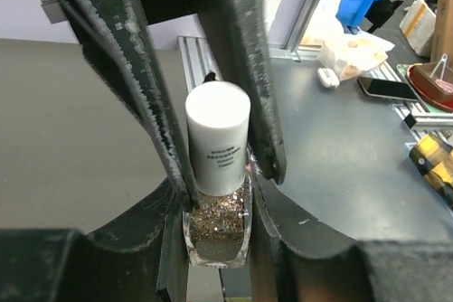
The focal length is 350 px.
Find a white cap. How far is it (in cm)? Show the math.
Position in the image: (218, 105)
Opposite edges: (189, 138), (246, 138)
Size in pixels = 246 - 189 = 57 px
Actual size: about 1.4 cm
Distance from the camera = focal length * actual size / size in pixels = 350 * 1.4 / 57 = 8.6 cm
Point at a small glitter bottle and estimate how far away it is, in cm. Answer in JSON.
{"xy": [216, 228], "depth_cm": 10.4}
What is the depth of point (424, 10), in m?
2.717
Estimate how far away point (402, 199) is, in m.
0.658
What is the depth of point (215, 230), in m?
0.104
